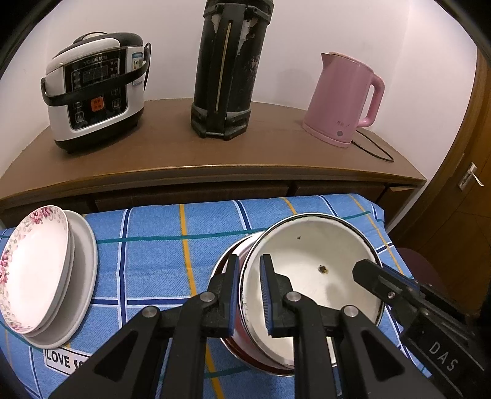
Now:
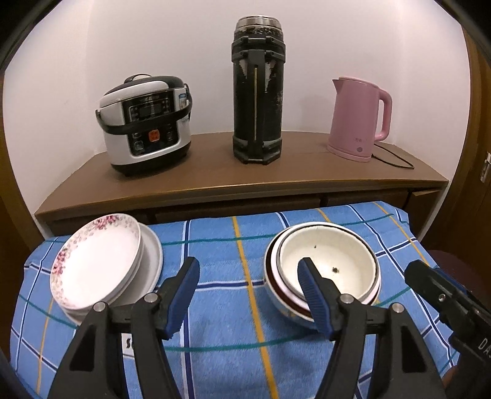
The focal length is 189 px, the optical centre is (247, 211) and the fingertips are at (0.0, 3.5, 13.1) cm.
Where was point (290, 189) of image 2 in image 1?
[255, 173]
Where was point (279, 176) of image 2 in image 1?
[242, 157]
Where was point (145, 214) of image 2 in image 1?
[84, 201]
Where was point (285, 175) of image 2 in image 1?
[250, 156]
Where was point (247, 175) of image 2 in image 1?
[204, 152]
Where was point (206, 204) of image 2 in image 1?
[153, 189]
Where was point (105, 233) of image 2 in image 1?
[41, 229]
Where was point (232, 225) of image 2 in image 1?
[179, 218]
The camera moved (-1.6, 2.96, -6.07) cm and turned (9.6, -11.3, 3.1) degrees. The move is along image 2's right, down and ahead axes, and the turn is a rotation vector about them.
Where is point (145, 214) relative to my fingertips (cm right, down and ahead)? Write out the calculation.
In image 1: (84, 201)
Lens distortion: too large to triangulate
Depth: about 31.8 cm
Right of the camera: about -19.1 cm
Down from the camera: about 0.7 cm
From the fingertips = (right, down, depth) - fingertips = (-19.1, 0.7, 31.8) - (0.0, 3.5, 13.1) = (-19.1, -2.8, 18.7) cm
If I closed now, would that point be between the fingertips? no
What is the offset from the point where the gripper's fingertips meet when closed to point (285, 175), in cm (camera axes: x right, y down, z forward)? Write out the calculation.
In image 1: (250, 156)
Lens distortion: small
Without the rotation = (250, 156) rotated by (-9.6, 11.3, -3.1) degrees = (285, 187)
Disparity in y = 187 - 175 = 12 px
Pixels from centre = 187 - 211 = -24 px
Depth = (focal length * move down - pixels from centre * move ahead) / disparity = (189 * 2.96 - (-24) * (-6.07)) / 12 = (559.44 - 145.68) / 12 = 413.76 / 12 = 34.5 cm
Right of the camera: about 7.2 cm
Down from the camera: about -6.7 cm
From the fingertips = (right, down, depth) - fingertips = (7.2, -6.7, 34.5) - (0.0, 3.5, 13.1) = (7.2, -10.2, 21.4) cm
If I closed now, would that point be between the fingertips? no
